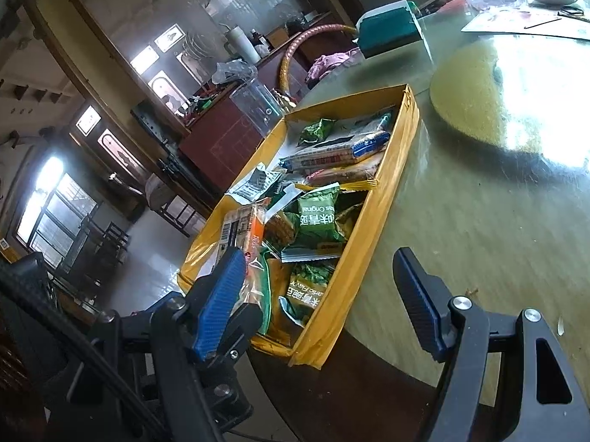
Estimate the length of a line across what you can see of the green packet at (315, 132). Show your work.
Real size ~ 5.7 cm
Edge pixels: (298, 141), (333, 123)
Size in the image = sqrt((333 - 298)**2 + (141 - 123)**2) = 39 px
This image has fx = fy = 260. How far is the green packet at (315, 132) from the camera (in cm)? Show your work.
Distance = focal length * real size / size in the image = 260 * 5.7 / 39 = 38.0 cm
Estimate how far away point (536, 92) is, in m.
0.23
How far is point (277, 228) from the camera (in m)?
0.26
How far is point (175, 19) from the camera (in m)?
1.08
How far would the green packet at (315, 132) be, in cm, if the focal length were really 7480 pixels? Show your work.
Distance = focal length * real size / size in the image = 7480 * 5.7 / 39 = 1093.2 cm
